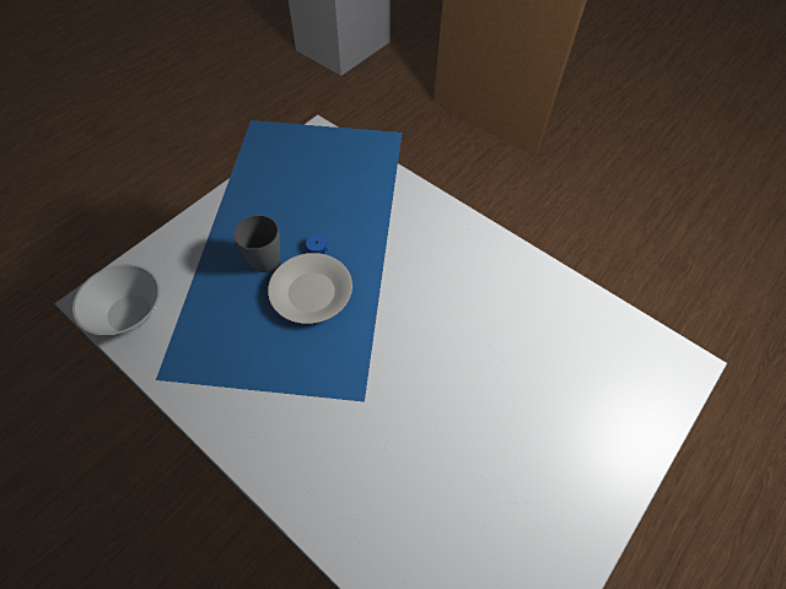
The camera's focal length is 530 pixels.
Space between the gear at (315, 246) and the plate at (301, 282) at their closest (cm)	1 cm
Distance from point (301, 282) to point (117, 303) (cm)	35 cm
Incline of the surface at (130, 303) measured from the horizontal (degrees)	0°
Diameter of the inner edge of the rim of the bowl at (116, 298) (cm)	14 cm
